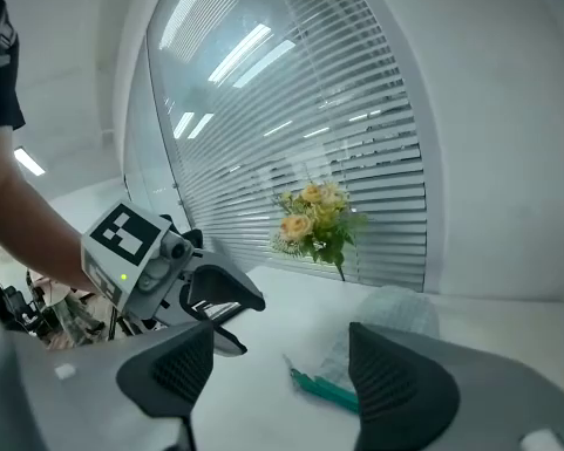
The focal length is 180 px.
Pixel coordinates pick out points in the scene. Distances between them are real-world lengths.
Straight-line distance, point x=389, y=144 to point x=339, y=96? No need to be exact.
14 centimeters

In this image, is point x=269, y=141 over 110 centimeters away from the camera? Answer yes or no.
No

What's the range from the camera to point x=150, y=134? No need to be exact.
104 centimeters

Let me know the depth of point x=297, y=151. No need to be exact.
42 centimeters

